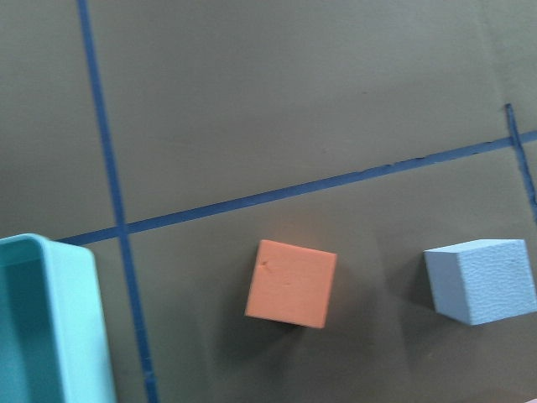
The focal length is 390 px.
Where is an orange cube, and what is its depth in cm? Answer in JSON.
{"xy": [291, 282], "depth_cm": 31.5}
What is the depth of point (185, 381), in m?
0.358
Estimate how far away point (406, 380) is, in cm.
36.8
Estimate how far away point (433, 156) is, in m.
0.392
